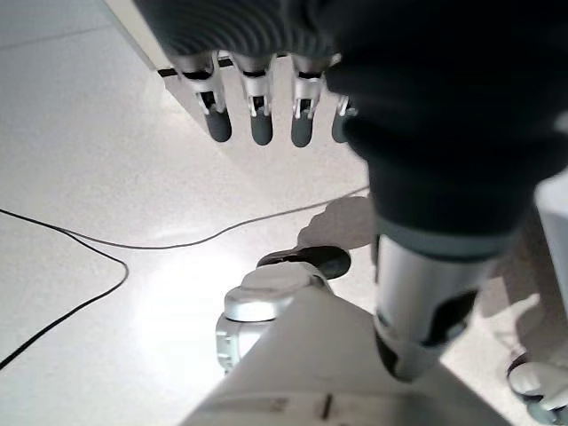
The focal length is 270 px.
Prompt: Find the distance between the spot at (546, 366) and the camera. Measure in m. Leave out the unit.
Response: 0.512

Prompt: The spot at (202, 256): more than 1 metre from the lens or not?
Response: no

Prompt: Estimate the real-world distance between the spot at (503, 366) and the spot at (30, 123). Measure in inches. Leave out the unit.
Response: 47.6

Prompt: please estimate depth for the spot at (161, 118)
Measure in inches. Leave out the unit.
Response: 26.2

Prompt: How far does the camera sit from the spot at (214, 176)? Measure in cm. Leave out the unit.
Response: 64.3

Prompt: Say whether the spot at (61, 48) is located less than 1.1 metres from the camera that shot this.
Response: yes

